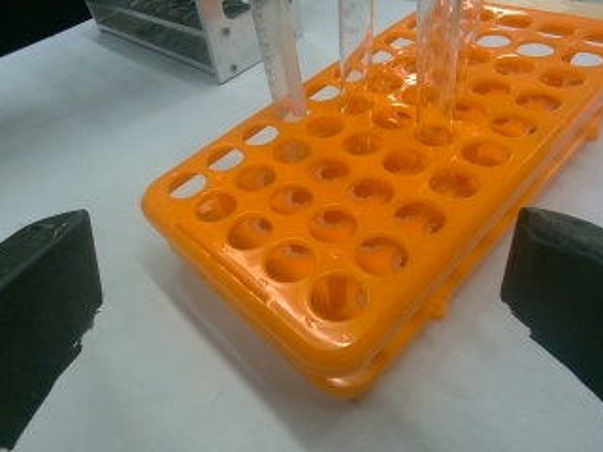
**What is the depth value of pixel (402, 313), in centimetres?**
About 13.4 cm

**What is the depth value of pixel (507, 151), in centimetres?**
About 17.1 cm

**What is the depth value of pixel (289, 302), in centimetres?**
About 13.5 cm

